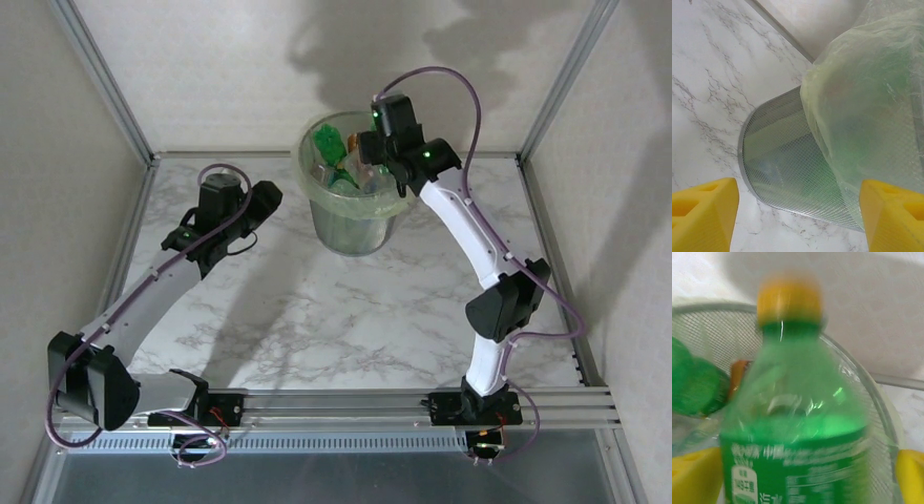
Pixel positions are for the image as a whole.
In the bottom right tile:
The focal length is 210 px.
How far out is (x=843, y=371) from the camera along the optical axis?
178mm

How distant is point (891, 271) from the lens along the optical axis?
0.306 meters

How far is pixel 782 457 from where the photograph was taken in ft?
0.259

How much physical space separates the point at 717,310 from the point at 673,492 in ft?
0.570

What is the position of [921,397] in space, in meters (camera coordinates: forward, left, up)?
(0.497, -0.309, -0.049)

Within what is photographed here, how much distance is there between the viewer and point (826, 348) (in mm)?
187

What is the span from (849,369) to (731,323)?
0.125 m

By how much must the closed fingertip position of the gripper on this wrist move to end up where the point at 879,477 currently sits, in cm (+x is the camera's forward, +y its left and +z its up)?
(4.6, -5.1, -3.2)

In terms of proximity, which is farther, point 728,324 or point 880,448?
point 728,324

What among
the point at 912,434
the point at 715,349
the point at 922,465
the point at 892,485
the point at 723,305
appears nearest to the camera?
the point at 922,465

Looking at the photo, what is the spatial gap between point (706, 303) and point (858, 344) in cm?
34.0

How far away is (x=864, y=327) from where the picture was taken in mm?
412

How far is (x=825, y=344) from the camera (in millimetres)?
187

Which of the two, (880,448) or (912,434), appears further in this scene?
(912,434)

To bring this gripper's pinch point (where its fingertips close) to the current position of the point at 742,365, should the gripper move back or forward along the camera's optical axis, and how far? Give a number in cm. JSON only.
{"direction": "forward", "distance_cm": 11.3}

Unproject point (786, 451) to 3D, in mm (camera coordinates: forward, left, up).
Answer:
(79, 4, -28)

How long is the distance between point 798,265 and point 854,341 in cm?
20.3

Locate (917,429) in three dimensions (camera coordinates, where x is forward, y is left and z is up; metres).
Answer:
(0.451, -0.271, -0.118)

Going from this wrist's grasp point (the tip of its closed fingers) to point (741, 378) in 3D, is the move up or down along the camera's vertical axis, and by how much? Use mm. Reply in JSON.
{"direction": "up", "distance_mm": 36}

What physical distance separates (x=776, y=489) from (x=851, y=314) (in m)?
0.367

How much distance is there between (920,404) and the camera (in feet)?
1.590

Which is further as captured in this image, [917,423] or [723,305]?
[917,423]

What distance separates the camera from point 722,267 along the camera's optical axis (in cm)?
34.4

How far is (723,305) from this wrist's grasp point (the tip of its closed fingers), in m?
0.168

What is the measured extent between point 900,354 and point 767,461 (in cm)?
46.5

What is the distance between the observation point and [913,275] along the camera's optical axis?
0.307 meters

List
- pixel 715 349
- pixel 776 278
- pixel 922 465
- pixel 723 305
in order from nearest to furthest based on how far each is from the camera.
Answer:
pixel 922 465 → pixel 723 305 → pixel 715 349 → pixel 776 278
